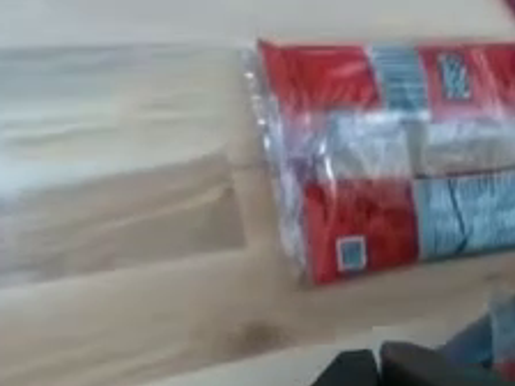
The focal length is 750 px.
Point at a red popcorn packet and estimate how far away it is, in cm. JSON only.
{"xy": [419, 139], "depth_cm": 31.9}
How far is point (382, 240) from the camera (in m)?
0.298
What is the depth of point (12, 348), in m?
0.228
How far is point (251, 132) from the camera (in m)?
0.288
